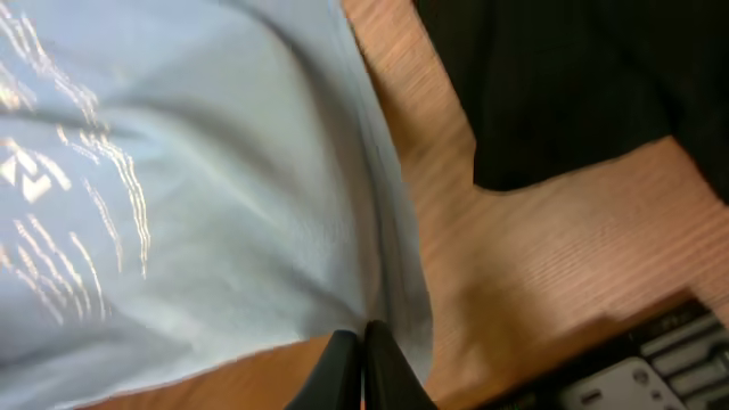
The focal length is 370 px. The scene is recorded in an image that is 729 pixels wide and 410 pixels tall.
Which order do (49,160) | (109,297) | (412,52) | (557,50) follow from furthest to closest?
(109,297)
(49,160)
(412,52)
(557,50)

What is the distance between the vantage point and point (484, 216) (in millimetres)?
266

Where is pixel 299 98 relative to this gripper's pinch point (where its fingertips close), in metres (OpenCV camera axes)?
(-0.041, -0.105, 0.152)

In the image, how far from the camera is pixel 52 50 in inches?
11.08

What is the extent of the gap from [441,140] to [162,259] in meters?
0.249

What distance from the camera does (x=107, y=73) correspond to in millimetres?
279

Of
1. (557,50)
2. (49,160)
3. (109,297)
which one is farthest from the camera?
(109,297)

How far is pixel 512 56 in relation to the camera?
21.7 cm

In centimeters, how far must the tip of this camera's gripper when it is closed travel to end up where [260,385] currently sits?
32.2

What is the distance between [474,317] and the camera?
293mm

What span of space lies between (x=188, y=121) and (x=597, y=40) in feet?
0.886

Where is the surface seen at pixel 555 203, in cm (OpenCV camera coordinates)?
(13.3, 0.0, 25.3)

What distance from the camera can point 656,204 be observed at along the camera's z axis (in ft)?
0.785

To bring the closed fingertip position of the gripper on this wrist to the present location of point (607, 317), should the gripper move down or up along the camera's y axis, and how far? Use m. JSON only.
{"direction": "down", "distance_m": 0.049}

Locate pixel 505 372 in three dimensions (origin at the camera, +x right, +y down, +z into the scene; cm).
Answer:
(11.3, 13.4, 28.9)

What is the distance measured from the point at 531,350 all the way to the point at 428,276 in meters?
0.100

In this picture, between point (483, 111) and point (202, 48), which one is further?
point (202, 48)

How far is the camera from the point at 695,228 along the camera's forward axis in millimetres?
239

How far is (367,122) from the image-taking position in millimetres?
251

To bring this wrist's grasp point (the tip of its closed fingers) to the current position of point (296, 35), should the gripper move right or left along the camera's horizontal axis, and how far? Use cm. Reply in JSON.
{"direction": "left", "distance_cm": 4.3}

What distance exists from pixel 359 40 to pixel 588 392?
12.28 inches

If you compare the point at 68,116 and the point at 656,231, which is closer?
the point at 656,231

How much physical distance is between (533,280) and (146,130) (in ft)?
1.023

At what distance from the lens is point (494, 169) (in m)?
0.214

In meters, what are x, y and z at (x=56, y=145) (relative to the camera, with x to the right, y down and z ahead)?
(-0.251, -0.048, 0.301)

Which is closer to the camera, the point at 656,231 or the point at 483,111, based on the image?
the point at 483,111

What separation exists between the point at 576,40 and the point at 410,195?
0.139 metres
